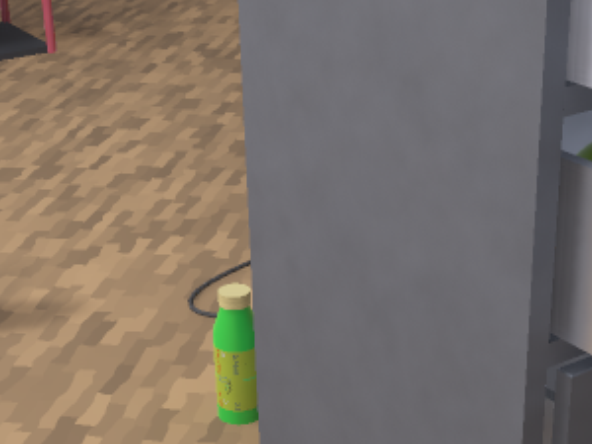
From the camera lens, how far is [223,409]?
1.235 m

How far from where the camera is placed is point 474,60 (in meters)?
0.696

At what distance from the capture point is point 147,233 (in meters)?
1.675

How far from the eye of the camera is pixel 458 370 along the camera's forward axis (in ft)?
2.529

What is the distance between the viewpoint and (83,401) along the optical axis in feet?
4.211
